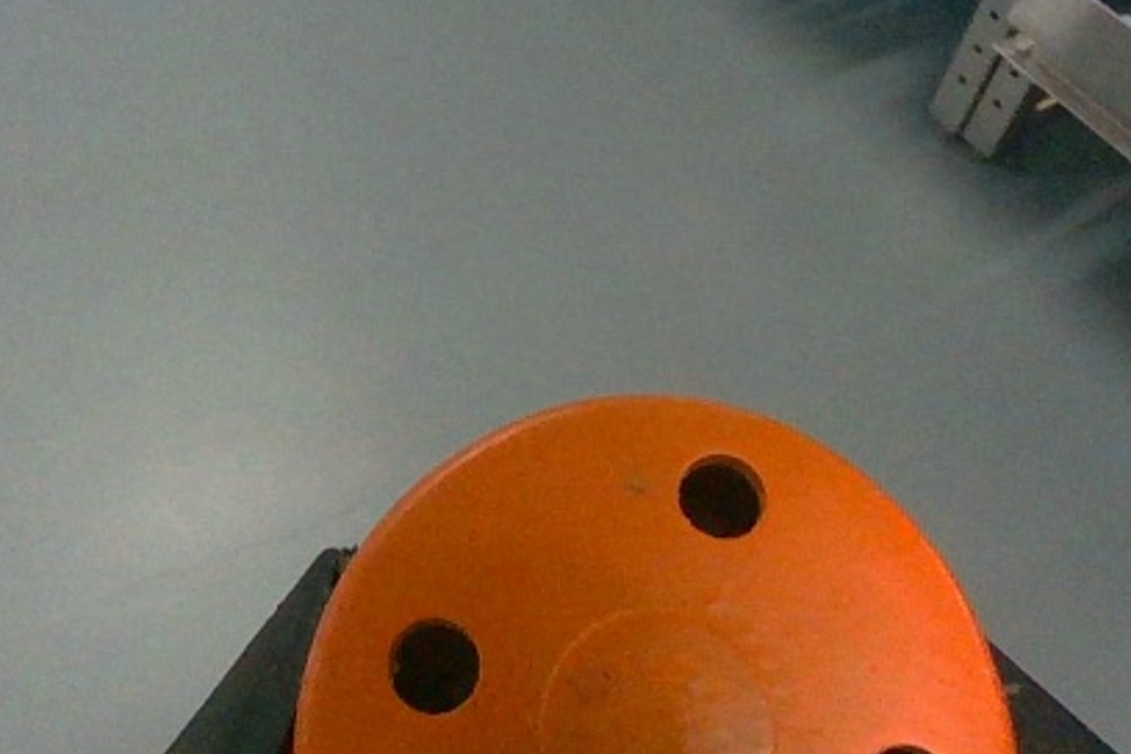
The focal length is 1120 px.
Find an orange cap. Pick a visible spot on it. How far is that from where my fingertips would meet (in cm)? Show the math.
Where the fingertips would meet: at (592, 596), depth ~ 10.1 cm
Orange cap: at (652, 711), depth ~ 6.8 cm
Ahead = object depth - fingertip depth = 6.8 - 10.1 = -3.3 cm
Right of the fingertips ~ 0.1 cm
Down from the fingertips ~ 0.0 cm
Distance = sqrt(ahead**2 + right**2 + down**2) = sqrt((-3.3)**2 + 0.1**2 + 0.0**2) = 3.3 cm
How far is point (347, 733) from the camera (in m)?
0.07
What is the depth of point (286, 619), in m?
0.08
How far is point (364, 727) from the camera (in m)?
0.07
